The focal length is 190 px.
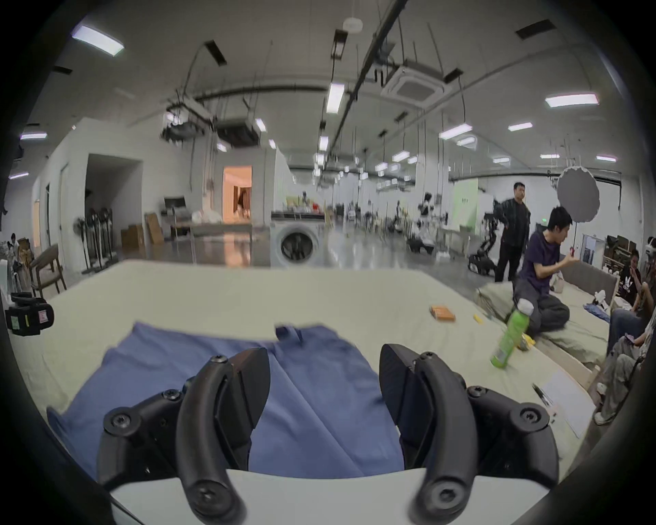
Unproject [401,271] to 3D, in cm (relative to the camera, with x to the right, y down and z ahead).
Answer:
(41.8, 5.0, 106.1)

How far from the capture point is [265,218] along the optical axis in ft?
21.63

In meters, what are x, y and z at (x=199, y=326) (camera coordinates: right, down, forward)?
(-0.362, 0.179, 0.452)

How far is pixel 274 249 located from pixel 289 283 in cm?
133.4

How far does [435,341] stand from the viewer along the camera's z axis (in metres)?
0.46

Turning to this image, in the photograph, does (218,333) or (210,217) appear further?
(210,217)

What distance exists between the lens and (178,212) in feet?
15.45

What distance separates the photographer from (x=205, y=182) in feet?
17.84

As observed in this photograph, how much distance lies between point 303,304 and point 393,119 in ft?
29.36

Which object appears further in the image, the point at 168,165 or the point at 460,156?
the point at 460,156

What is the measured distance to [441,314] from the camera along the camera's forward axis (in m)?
0.58

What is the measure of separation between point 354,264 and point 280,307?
112.99 inches

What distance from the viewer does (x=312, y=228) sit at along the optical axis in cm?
203.7

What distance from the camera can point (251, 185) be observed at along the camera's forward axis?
623.8cm

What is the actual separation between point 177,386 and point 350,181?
8.28 metres

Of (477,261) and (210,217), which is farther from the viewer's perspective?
(477,261)

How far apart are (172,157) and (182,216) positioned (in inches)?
80.47

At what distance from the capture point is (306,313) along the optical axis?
591mm

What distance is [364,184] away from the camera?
7543 millimetres

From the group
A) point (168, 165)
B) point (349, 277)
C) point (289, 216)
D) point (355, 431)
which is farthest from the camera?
point (168, 165)

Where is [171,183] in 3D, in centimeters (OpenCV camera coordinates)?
(-499.6, -254.2, 451.2)

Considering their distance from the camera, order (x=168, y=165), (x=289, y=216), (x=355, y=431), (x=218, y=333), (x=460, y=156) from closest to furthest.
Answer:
(x=355, y=431) → (x=218, y=333) → (x=289, y=216) → (x=168, y=165) → (x=460, y=156)

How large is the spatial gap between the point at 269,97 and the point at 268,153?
2.26 metres
